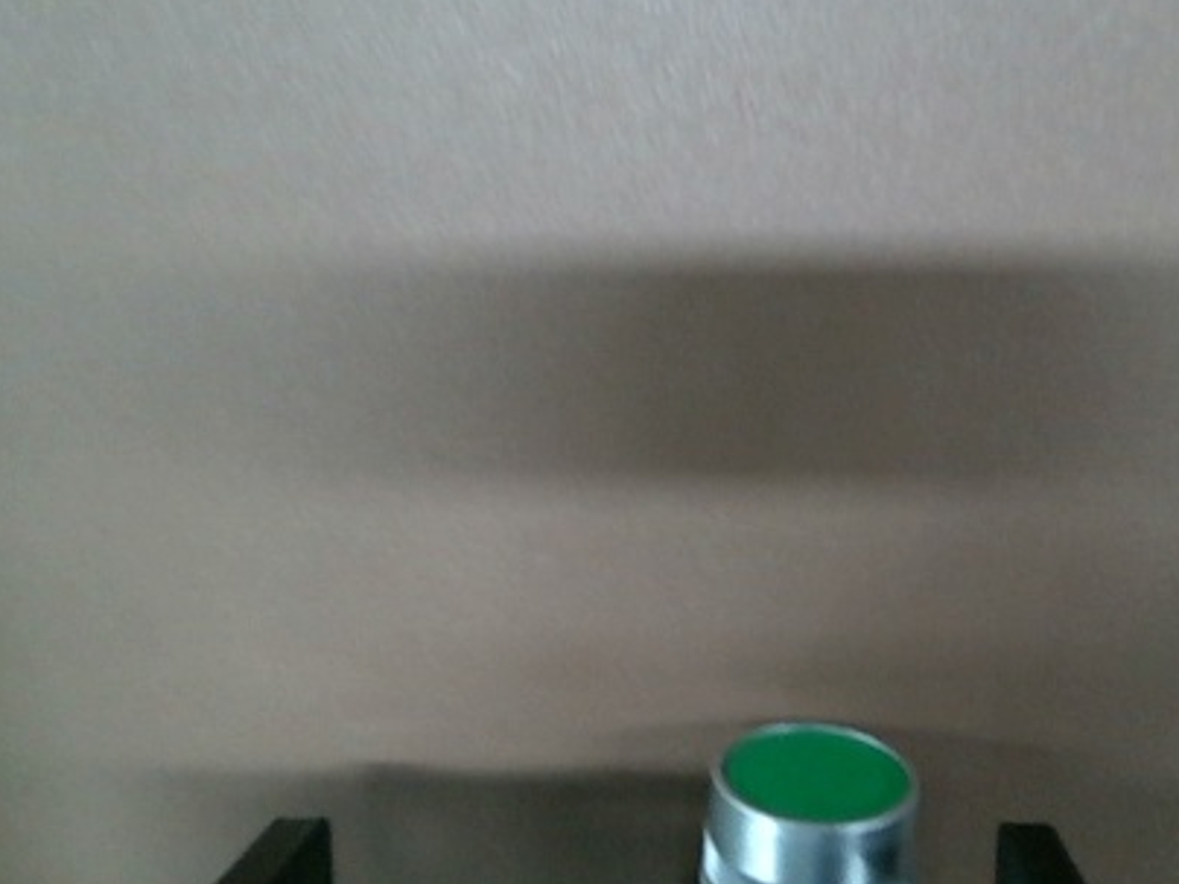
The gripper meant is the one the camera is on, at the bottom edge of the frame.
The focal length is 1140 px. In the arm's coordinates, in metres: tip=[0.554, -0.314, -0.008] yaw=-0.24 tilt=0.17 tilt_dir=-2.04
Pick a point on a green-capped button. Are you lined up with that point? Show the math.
Green-capped button: at (803, 876)
Going straight down, the gripper lands at: (667, 848)
Gap right in the image ≈ 0.019 m
Gap up in the image ≈ 0.015 m (as if seen from straight overhead; perspective puts the point's pixel below the landing spot)
Image right, in the arm's axes = (cos(yaw), sin(yaw)) = (cos(-0.24), sin(-0.24)) = (0.971, -0.238)
Image up, in the arm's axes = (-sin(yaw), cos(yaw)) = (0.238, 0.971)
Move = gap right * image right + gap up * image up = 0.019 * (0.971, -0.238) + 0.015 * (0.238, 0.971) = (0.022, 0.010) m
Goal = tip + move = (0.554, -0.314) + (0.022, 0.010) = (0.576, -0.304) m
Distance to move = sqrt(0.022^2 + 0.010^2) = 0.024 m
Lined up (within 0.02 m)? 0.024 >= 0.02, so no
